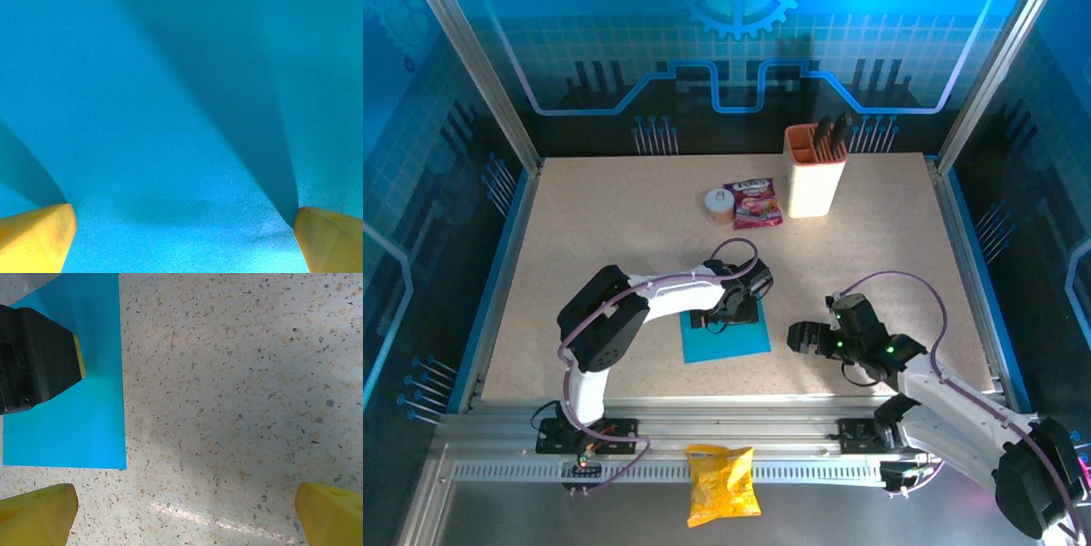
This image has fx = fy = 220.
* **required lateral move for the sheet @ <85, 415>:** Left.
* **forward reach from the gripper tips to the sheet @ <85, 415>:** 0.109 m.
